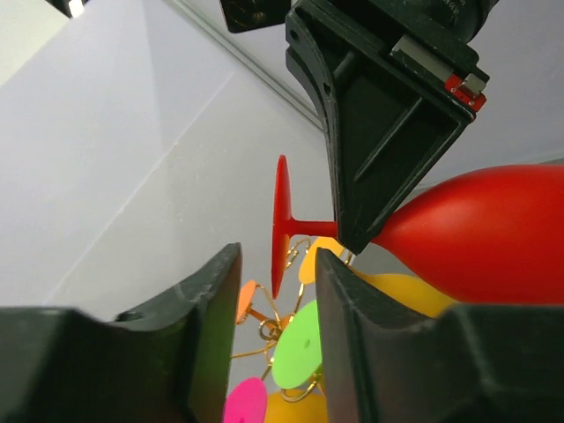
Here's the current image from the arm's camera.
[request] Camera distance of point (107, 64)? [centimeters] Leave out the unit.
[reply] 82.2
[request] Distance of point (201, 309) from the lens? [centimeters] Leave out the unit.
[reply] 8.6
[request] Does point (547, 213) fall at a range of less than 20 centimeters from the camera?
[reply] yes
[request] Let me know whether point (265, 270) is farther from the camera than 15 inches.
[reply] yes
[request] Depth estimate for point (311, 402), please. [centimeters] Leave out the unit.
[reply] 25.1
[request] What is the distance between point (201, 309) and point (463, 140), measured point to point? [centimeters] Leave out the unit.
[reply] 82.6
